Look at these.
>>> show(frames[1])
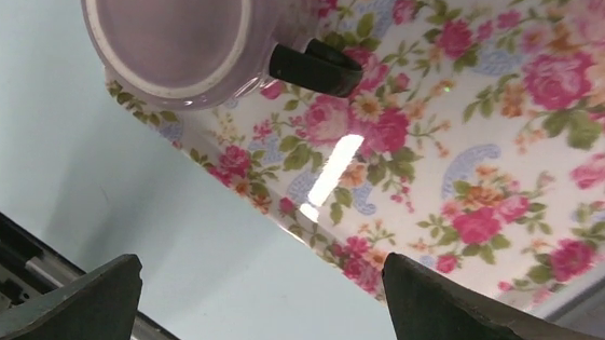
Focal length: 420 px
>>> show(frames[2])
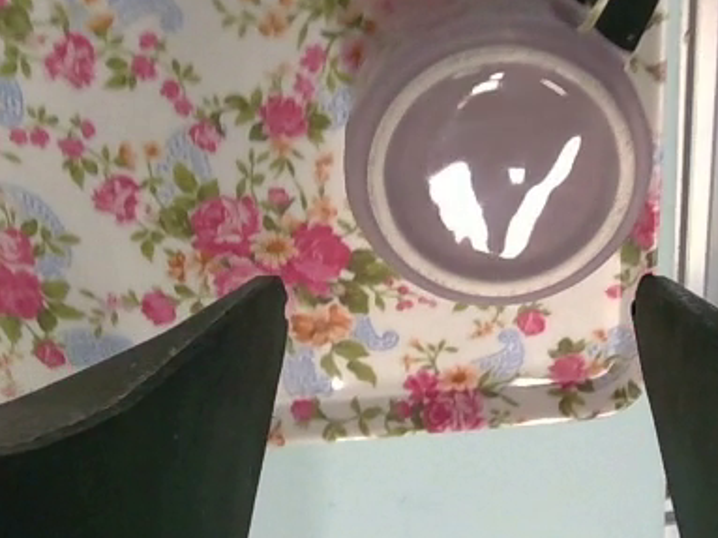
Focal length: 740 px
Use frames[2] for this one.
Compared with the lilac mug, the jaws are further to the left in the image.
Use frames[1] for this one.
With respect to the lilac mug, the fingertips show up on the right side of the frame.
